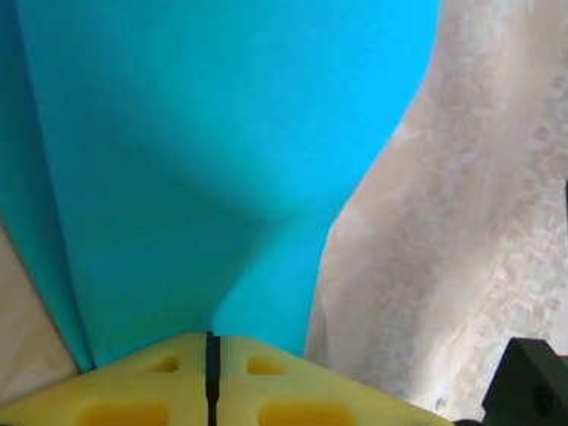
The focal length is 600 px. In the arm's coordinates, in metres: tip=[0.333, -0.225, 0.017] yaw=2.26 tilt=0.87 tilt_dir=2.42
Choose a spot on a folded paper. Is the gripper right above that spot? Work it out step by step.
Folded paper: at (204, 50)
Spot straight below the gripper: (195, 354)
Error right in the picture ≈ -0.002 m
Error up in the picture ≈ 0.050 m
Picture right, in the arm's axes = (cos(yaw), sin(yaw)) = (cos(2.26), sin(2.26)) = (-0.636, 0.772)
Picture up, in the arm's axes = (-sin(yaw), cos(yaw)) = (-0.772, -0.636)
Move = error right × picture right + error up × picture up = -0.002 × (-0.636, 0.772) + 0.050 × (-0.772, -0.636) = (-0.037, -0.033) m
Goal = tip + move = (0.333, -0.225) + (-0.037, -0.033) = (0.296, -0.258) m
Distance to move = √((-0.037)² + (-0.033)²) = 0.050 m
Lined up (within 0.02 m)? 0.050 ≥ 0.02, so no
